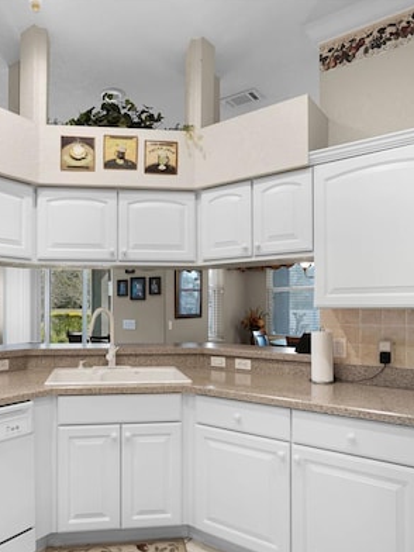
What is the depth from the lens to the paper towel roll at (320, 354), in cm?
236.9
